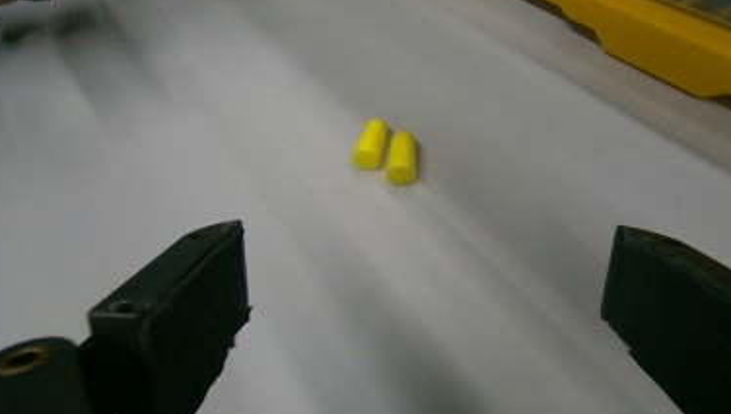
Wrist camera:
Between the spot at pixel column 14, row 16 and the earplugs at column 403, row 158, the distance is 350 mm.
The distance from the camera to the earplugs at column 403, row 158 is 178 mm.
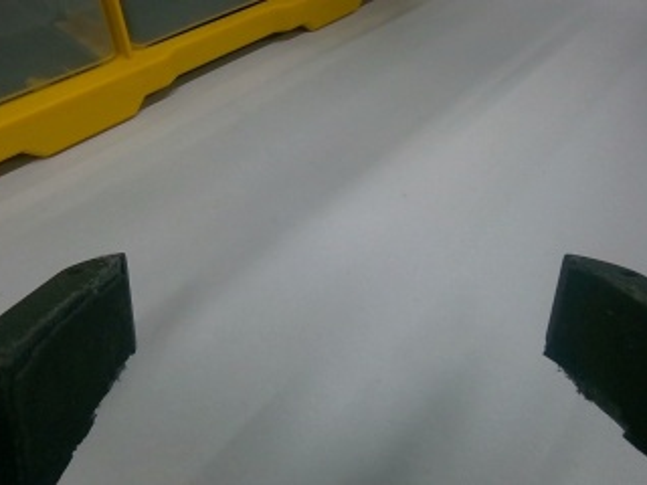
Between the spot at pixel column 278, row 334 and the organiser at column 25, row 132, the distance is 144 mm.
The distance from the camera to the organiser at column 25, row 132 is 185 mm.
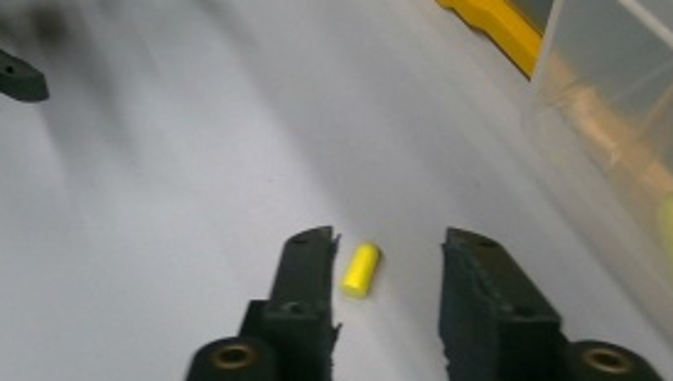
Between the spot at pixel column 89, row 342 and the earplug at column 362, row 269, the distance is 135 mm.
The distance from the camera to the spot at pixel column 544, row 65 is 258 mm.
